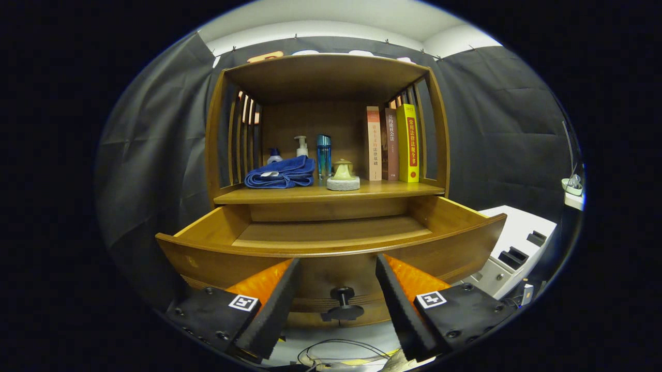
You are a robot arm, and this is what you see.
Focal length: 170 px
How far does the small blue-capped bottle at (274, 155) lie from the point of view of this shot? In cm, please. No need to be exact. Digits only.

60

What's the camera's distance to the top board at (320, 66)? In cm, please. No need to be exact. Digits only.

32

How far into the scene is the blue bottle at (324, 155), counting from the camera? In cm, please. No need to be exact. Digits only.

60

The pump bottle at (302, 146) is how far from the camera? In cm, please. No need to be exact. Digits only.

61

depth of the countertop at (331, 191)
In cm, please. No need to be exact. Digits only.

36

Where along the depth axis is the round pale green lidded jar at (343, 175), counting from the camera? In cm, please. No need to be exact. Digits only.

37

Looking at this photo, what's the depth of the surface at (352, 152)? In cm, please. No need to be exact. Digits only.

66

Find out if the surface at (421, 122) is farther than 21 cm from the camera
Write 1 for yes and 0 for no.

1

